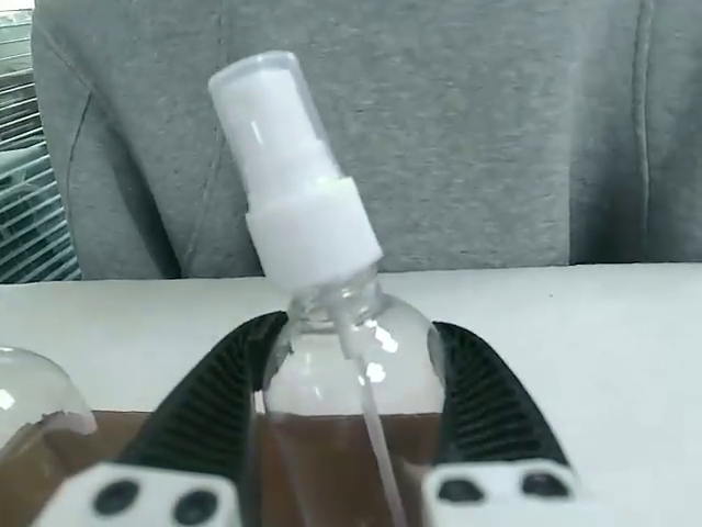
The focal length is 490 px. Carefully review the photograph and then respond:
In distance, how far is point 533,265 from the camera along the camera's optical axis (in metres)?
0.328

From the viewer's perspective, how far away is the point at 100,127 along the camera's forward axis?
1.238 feet

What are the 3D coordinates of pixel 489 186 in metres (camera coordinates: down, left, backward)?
(-0.048, -0.079, -0.304)

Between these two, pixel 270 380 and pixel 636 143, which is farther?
pixel 636 143

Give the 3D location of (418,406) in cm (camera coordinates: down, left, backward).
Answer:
(3.2, -1.3, -11.0)

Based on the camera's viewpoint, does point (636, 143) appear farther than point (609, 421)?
Yes

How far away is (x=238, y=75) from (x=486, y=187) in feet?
0.750

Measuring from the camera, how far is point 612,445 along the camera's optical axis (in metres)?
0.198

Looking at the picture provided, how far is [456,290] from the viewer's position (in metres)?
0.314

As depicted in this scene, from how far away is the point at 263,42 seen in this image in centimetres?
29.0

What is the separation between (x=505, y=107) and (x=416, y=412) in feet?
0.728

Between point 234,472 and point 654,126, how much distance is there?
12.16 inches

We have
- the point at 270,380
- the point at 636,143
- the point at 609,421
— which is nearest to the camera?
the point at 270,380

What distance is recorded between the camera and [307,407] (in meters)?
0.113

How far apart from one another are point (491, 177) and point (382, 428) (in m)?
0.224

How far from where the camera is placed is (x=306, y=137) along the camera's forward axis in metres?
0.103

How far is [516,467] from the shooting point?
8.0cm

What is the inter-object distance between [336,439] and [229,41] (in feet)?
0.867

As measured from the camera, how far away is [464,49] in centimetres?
27.1

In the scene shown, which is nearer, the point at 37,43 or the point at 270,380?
the point at 270,380

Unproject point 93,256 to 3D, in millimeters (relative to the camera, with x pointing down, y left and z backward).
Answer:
(-6, 223, -415)

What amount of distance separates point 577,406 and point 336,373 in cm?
15.2

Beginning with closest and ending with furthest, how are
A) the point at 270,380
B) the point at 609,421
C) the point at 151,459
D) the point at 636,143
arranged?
the point at 151,459
the point at 270,380
the point at 609,421
the point at 636,143
